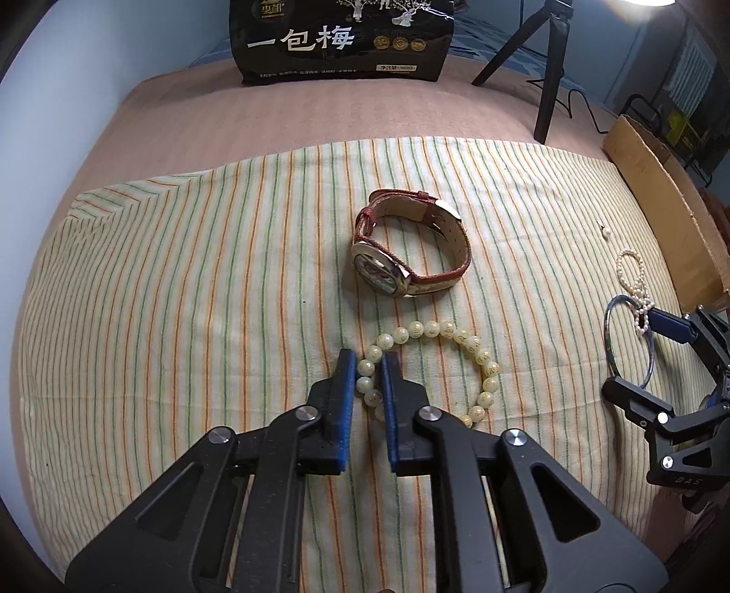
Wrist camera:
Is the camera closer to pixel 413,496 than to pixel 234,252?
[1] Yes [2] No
1

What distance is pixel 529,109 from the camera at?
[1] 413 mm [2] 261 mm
2

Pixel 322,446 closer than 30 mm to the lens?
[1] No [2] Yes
1

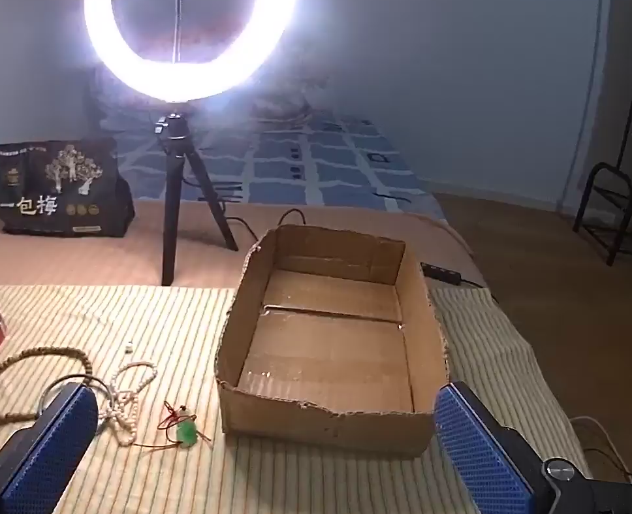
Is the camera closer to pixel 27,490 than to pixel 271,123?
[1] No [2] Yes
2

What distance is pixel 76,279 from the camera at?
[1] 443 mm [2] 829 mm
1

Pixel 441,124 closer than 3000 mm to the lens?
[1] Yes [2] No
1

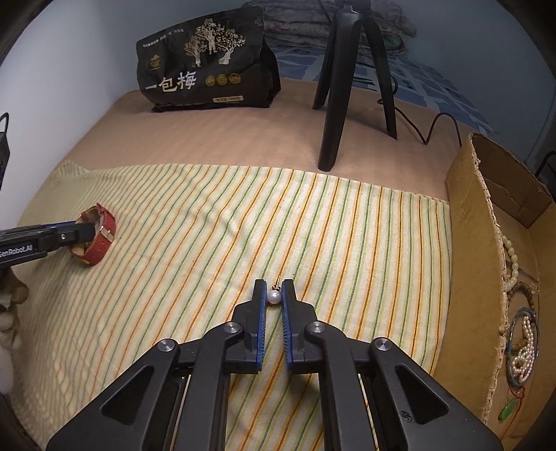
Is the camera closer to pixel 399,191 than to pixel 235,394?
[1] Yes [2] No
2

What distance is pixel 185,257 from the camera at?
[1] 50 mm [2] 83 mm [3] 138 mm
3

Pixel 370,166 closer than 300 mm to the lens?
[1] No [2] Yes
2

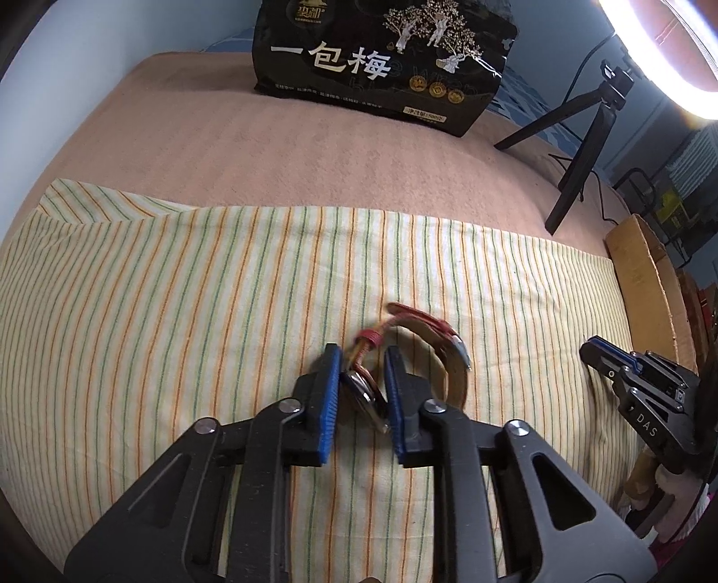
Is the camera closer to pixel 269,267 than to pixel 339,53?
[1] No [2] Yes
2

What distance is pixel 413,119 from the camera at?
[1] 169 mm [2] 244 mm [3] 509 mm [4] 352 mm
2

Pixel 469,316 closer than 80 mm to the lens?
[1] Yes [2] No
2

